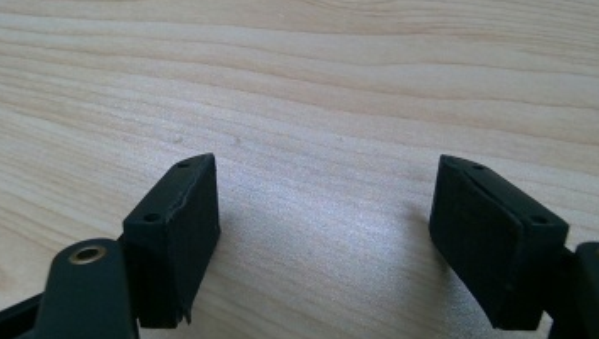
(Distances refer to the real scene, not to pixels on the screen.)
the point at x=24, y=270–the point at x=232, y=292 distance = 6 centimeters
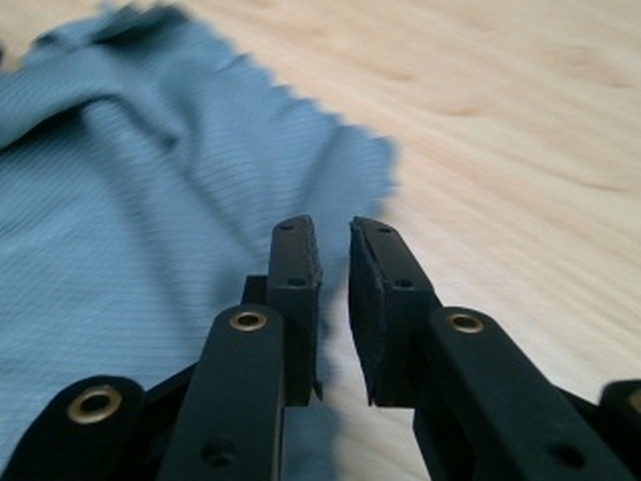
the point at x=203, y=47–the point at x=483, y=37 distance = 14 centimeters
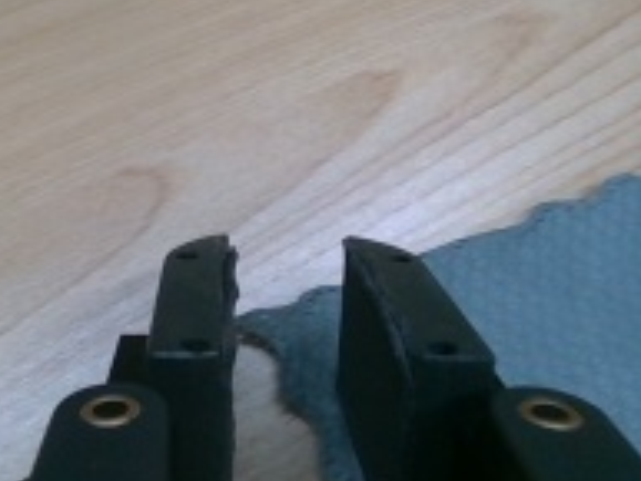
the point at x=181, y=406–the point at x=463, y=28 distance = 11 centimeters
